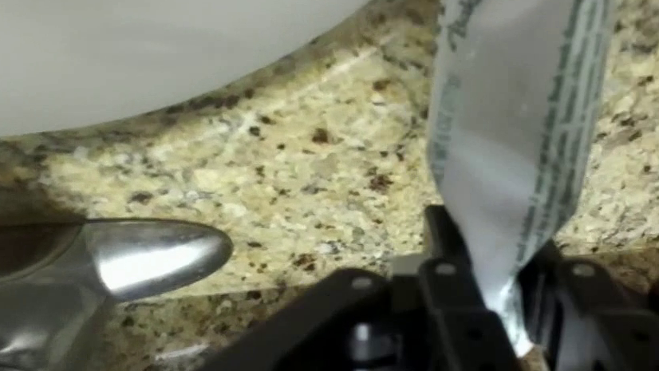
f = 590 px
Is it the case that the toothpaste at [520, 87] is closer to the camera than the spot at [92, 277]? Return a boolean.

true

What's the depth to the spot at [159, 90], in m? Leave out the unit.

0.229

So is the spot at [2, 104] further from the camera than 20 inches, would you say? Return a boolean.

false

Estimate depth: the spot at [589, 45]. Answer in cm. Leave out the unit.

10.4

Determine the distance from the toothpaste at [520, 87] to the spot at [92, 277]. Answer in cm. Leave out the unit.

21.4

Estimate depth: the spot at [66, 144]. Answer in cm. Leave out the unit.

24.0

